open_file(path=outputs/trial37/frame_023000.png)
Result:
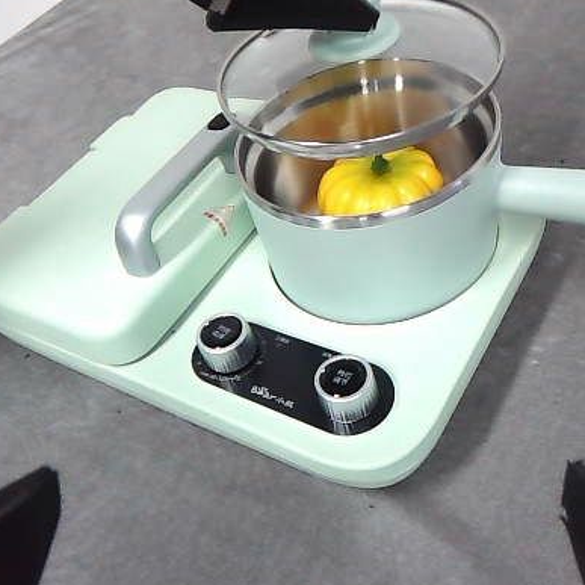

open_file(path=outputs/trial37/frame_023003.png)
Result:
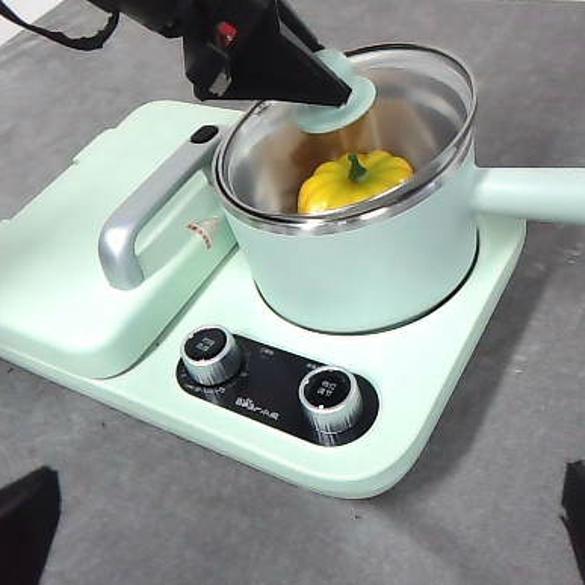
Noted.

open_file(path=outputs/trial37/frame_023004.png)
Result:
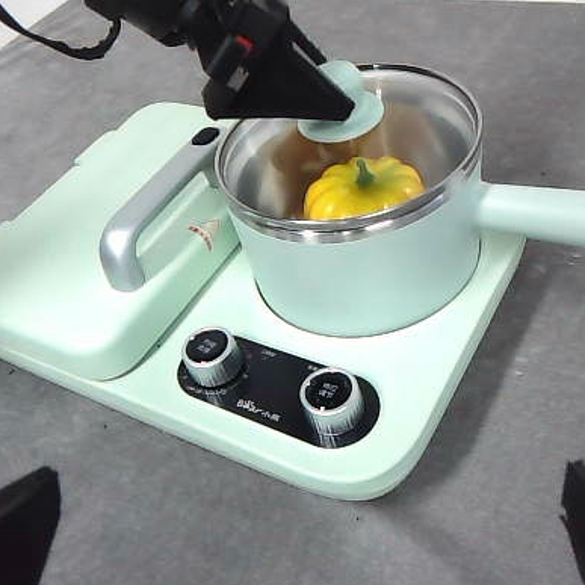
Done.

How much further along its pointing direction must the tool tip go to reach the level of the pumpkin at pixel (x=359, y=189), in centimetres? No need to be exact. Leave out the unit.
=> 33
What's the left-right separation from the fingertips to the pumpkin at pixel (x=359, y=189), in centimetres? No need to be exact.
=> right: 3
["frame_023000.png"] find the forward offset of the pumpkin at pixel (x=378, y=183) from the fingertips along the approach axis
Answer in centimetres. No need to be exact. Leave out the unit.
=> 33
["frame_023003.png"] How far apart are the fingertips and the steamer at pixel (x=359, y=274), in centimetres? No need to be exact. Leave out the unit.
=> 26
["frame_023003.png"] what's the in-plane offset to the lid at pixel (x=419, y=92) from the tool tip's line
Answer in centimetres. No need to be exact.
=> right: 7 and up: 5
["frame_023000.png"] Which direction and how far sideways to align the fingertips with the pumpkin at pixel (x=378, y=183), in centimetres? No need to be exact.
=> right: 4
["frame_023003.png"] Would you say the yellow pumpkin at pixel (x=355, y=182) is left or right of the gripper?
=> right
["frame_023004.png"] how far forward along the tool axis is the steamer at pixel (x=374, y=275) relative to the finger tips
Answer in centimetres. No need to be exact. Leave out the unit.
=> 26
